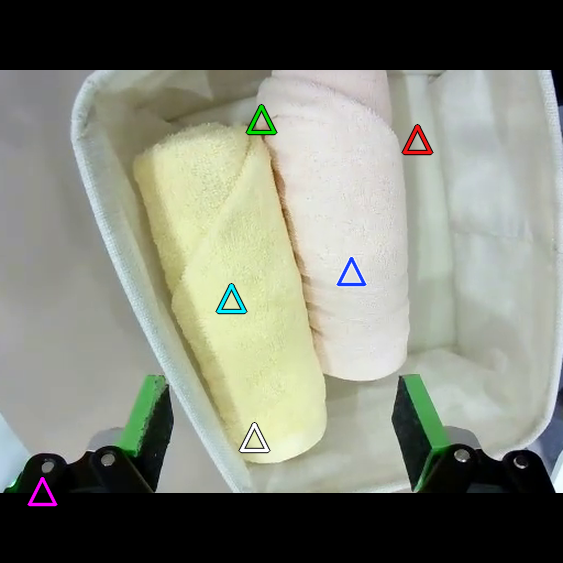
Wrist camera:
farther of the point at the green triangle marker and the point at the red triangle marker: the point at the red triangle marker
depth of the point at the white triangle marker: 24.1 cm
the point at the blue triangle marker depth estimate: 22.2 cm
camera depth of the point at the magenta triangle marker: 7.4 cm
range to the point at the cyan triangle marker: 20.9 cm
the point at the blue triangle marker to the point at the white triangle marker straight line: 12.1 cm
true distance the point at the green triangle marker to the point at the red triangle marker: 12.1 cm
